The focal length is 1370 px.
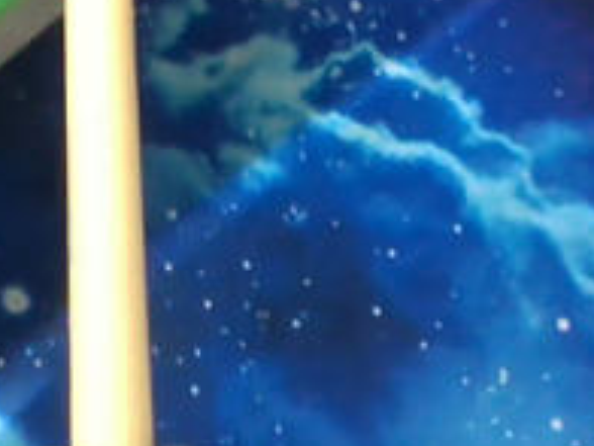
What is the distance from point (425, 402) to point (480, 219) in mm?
53

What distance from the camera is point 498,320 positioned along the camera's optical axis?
1.297ft

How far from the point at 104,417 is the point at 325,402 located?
0.753ft

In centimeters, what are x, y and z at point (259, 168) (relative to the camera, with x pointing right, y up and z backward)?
(-1.0, 1.5, -37.2)

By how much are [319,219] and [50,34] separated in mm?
89

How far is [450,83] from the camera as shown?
37.9cm

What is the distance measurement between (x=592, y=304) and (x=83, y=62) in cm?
24.9

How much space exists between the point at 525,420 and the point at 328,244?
0.08 metres

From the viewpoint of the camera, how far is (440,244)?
1.271ft

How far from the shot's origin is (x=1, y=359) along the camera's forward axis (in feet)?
1.21

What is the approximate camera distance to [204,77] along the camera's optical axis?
0.36 meters

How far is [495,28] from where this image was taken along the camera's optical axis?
379 millimetres

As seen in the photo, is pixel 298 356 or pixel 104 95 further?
pixel 298 356

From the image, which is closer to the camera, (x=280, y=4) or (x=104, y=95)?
(x=104, y=95)

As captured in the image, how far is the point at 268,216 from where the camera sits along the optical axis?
0.38 meters

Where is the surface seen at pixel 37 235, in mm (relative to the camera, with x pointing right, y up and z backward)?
(-69, -4, -363)

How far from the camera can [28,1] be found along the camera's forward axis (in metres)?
0.28

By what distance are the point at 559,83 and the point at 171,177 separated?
11.0cm

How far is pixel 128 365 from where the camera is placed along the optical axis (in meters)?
0.17

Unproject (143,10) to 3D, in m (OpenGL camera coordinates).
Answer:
(-0.040, 0.056, -0.358)
